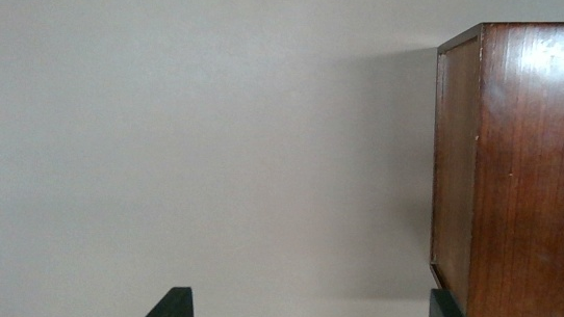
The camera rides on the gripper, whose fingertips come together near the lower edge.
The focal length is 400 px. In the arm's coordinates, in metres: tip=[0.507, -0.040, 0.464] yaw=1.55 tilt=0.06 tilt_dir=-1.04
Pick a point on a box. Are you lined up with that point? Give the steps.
Box: at (562, 186)
Going straight down, the gripper lands at: (344, 162)
Gap right in the image ≈ 0.230 m
Gap up in the image ≈ 0.000 m
Image right, in the arm's axes = (cos(yaw), sin(yaw)) = (cos(1.55), sin(1.55)) = (0.021, 1.000)
Image up, in the arm's axes = (-sin(yaw), cos(yaw)) = (-1.000, 0.021)
Move = gap right · image right + gap up · image up = 0.230 · (0.021, 1.000) + 0.000 · (-1.000, 0.021) = (0.005, 0.230) m
Goal = tip + move = (0.507, -0.040) + (0.005, 0.230) = (0.512, 0.190) m
Length of the move = √(0.005² + 0.230²) = 0.230 m
Lined up (within 0.02 m)? 0.230 ≥ 0.02, so no
